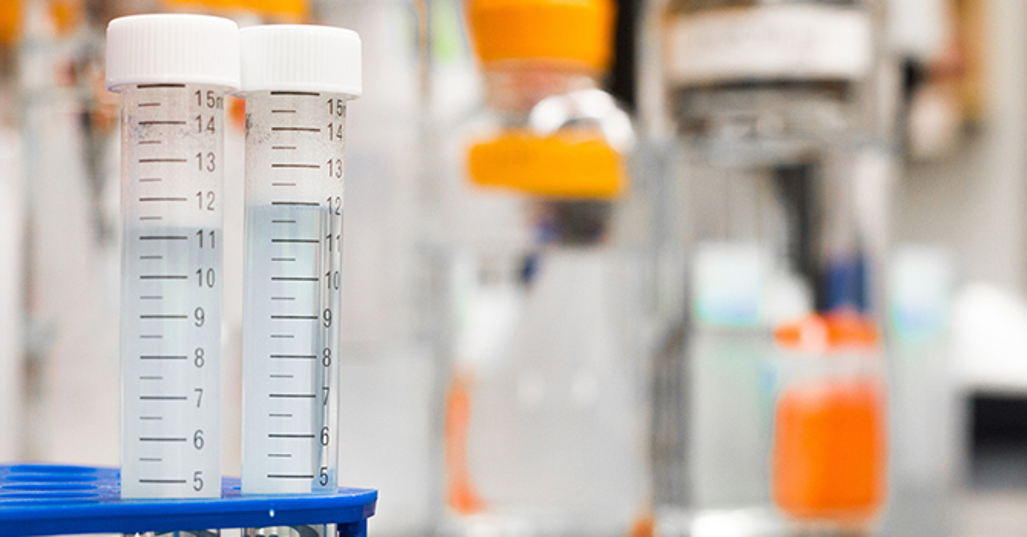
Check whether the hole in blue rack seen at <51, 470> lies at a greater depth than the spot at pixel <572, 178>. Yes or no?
no
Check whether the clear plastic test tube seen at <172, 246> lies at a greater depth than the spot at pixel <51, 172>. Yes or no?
no
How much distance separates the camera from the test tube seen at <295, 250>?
The test tube seen at <295, 250> sits about 330 millimeters away.
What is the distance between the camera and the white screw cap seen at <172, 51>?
Close to 318 millimeters.
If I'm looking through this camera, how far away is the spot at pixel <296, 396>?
Estimated at 328 millimeters.
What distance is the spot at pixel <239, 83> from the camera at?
Approximately 325 millimeters.
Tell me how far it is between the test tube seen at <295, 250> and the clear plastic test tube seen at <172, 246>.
That's roughly 21 millimeters.
